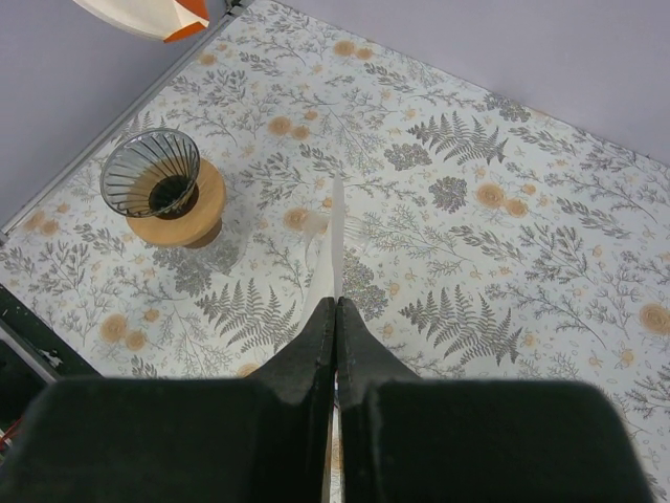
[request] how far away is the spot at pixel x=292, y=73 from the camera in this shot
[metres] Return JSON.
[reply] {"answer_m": 0.73}
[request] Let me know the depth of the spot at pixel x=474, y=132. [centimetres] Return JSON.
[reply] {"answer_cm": 65}
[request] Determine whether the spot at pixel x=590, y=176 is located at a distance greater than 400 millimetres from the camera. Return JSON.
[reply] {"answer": true}
